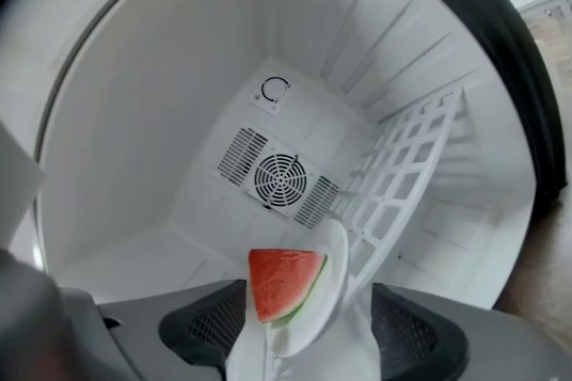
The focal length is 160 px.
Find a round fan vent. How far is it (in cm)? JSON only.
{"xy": [281, 174], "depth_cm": 24.9}
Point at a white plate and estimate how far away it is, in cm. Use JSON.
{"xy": [328, 286], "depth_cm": 12.7}
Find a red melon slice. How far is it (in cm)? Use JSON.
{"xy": [283, 275], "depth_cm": 14.8}
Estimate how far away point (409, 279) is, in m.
0.233
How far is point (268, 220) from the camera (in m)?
0.262
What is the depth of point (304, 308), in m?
0.135
